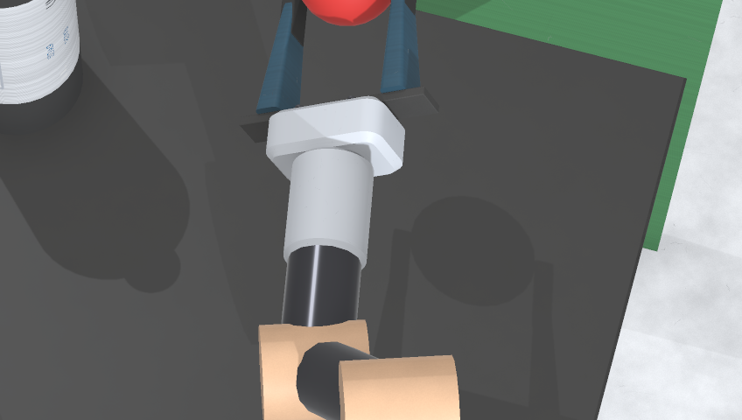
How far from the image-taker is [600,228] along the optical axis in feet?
6.193

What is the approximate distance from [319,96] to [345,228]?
30.2 cm

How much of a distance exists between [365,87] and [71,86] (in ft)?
0.650

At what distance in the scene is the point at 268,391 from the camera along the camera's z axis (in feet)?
5.223

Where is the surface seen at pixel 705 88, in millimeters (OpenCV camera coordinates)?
(310, -112, 2658)

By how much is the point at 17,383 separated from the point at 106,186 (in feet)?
0.501

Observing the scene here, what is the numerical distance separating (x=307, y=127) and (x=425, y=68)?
0.922 ft

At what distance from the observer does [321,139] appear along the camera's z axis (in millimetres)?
1668

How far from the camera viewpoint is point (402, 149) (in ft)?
5.535

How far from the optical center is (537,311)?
185.6 cm

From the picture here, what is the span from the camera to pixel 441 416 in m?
1.501

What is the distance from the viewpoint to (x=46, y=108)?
188.9 cm

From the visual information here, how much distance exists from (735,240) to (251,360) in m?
0.854

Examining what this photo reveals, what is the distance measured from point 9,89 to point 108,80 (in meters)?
0.094

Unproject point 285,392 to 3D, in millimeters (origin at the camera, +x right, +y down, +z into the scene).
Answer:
(-47, 101, 1593)

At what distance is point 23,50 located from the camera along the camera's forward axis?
71.54 inches

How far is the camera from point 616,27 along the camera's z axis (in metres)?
2.283

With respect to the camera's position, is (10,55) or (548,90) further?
(548,90)

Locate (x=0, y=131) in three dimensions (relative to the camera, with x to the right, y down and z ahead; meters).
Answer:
(-0.246, -0.052, 1.904)
